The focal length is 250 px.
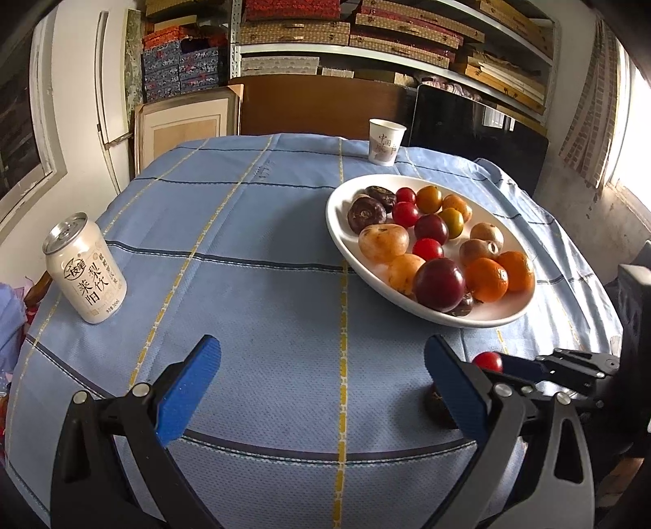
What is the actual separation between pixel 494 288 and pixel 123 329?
336 mm

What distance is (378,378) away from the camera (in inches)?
6.56

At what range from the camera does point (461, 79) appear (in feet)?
2.998

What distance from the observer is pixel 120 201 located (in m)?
0.288

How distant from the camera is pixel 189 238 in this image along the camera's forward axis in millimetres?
256

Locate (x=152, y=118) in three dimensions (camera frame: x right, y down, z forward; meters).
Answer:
(-0.918, -0.811, 0.937)

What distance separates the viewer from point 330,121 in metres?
1.099

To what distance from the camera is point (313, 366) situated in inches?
6.71

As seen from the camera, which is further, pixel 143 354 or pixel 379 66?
pixel 379 66

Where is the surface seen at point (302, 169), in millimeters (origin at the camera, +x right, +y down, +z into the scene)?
(-34, -170, 406)

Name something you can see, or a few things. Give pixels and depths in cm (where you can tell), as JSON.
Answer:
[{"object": "paper cup", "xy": [385, 141], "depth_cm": 41.8}, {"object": "drink can", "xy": [86, 269]}]

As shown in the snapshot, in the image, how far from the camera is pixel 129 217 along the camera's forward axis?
0.877 ft

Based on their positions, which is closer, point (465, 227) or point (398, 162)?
point (465, 227)

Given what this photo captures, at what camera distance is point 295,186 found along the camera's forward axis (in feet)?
1.173

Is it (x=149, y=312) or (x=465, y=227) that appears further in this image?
(x=465, y=227)

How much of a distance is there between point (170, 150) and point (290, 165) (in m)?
0.313

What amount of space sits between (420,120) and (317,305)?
1.201 metres

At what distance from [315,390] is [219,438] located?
0.076 metres
